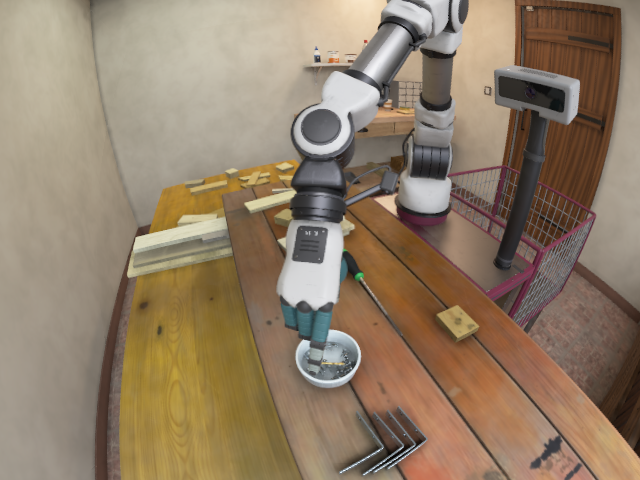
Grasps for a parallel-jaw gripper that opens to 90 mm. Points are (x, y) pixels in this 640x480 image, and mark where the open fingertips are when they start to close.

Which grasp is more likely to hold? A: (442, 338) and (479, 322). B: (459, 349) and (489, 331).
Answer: A

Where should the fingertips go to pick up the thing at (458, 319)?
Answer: [[439, 336], [473, 316]]

